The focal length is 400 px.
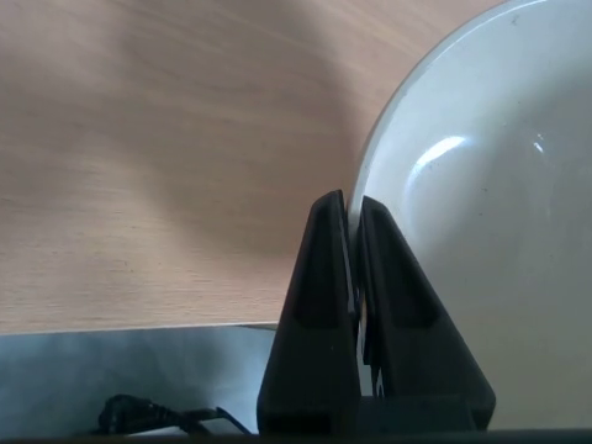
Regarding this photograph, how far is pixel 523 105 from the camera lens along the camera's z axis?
16.1cm

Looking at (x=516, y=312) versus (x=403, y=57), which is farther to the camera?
(x=403, y=57)

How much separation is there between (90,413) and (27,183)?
844 mm

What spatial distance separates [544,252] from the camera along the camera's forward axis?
0.567 feet

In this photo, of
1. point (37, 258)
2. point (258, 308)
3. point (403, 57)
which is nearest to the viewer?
point (37, 258)

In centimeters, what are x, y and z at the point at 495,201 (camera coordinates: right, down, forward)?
(8.9, -0.9, 17.4)

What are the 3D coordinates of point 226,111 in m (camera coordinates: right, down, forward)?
(-0.030, -0.048, 0.175)

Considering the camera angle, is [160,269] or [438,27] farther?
[438,27]

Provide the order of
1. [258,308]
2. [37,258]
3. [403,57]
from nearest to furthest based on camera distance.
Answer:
[37,258] < [258,308] < [403,57]

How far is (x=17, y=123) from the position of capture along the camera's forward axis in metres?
0.129

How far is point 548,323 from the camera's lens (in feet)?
0.538

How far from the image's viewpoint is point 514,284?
17.3 centimetres

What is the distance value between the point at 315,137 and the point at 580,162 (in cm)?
12.1

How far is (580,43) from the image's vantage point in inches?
5.52

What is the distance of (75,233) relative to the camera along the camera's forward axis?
132 millimetres

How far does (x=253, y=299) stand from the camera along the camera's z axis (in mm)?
164

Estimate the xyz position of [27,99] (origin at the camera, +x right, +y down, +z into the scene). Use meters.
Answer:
(-0.086, -0.039, 0.132)

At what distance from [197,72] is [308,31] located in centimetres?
7.6

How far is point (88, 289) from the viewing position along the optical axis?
0.429 feet

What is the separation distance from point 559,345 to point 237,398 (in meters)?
0.944

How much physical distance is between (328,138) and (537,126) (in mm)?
96

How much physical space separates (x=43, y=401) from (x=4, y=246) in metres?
0.820

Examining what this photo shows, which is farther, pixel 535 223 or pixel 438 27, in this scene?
pixel 438 27
